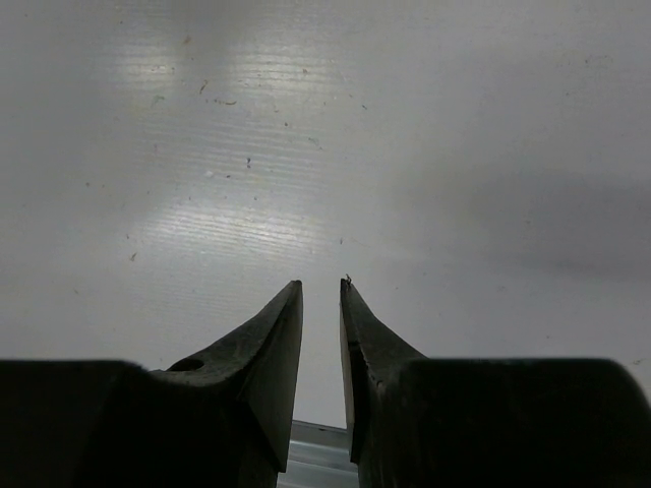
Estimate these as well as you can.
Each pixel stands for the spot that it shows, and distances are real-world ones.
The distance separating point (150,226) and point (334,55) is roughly 16.2 cm.
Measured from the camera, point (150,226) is 26.8 cm away.
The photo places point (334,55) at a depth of 22.3 cm.
